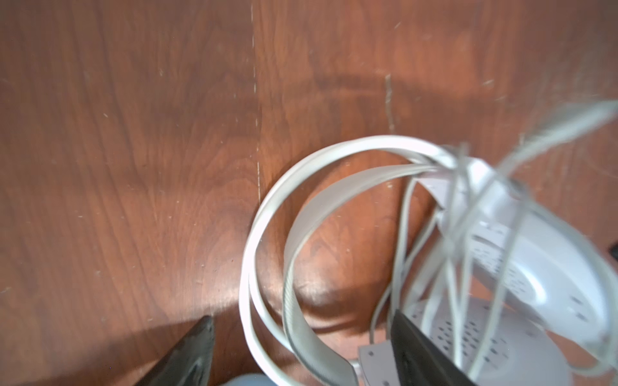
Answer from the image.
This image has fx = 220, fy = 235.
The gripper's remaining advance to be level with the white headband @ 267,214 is 5.9 cm.
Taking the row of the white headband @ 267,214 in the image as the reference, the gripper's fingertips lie below it.
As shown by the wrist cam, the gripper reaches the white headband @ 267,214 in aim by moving up.
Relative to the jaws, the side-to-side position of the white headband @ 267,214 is 2.2 cm to the left.
